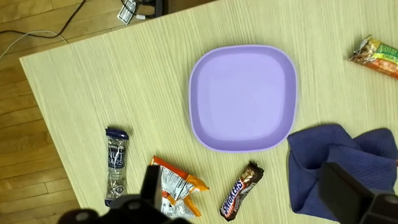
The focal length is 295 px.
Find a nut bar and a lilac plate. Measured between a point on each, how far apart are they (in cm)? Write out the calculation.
Nut bar: pixel (115, 165), depth ≈ 55.6 cm
Lilac plate: pixel (243, 97), depth ≈ 53.1 cm
Gap in the image plane ≈ 26.7 cm
Depth gap = 55.6 - 53.1 = 2.5 cm
Straight-line distance = √(gap in the image plane² + depth gap²) = √(26.7² + 2.5²) = 26.8 cm
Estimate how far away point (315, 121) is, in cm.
54.1
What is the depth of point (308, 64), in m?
0.510
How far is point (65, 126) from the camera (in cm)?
56.1
